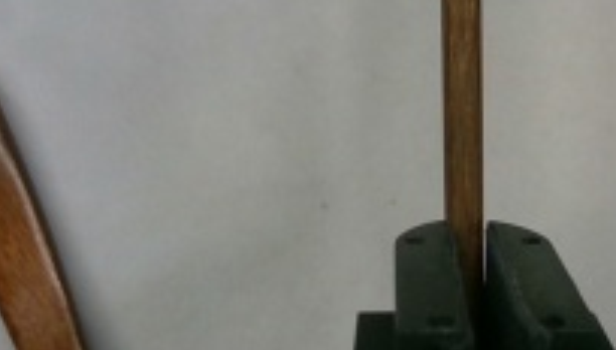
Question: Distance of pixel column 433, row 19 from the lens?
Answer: roughly 157 millimetres

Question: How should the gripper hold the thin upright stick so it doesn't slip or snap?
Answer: Firmly but gently, keeping it centred between the jaws.

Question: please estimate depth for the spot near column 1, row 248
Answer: roughly 134 millimetres

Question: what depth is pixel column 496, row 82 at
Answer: roughly 153 millimetres

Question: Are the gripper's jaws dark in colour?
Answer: Yes, they are dark.

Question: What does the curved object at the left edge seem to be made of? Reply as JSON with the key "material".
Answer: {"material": "wood"}

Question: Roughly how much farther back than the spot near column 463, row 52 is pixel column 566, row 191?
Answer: roughly 57 millimetres

